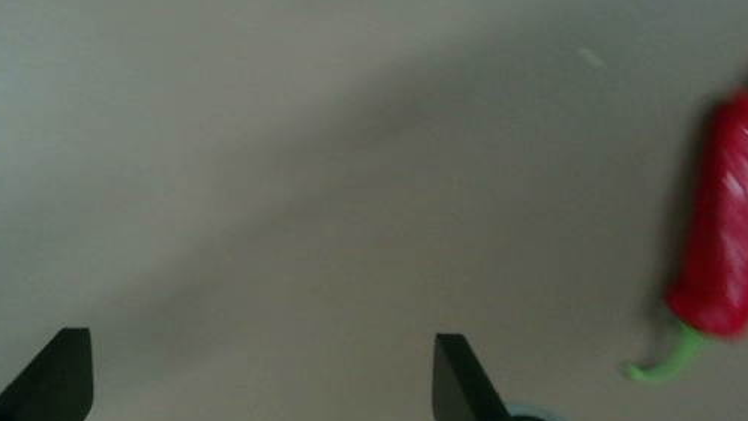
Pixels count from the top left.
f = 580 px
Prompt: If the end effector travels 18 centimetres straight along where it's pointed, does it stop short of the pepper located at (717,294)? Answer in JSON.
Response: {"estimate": false}

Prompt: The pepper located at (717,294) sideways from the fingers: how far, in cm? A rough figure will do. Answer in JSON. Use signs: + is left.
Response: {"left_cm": -24}

